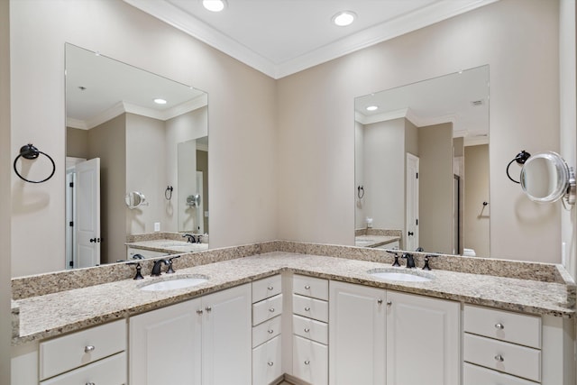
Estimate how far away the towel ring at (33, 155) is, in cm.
152.3
